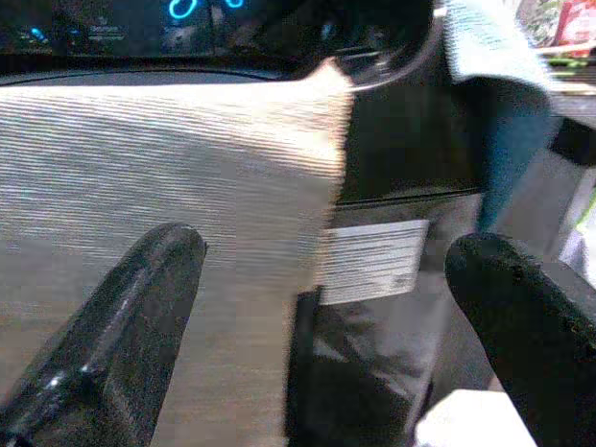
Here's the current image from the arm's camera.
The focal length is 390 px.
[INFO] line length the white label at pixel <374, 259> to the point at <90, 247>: 130 mm
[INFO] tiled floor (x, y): not in this picture
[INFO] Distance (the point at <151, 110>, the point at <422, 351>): 207 mm
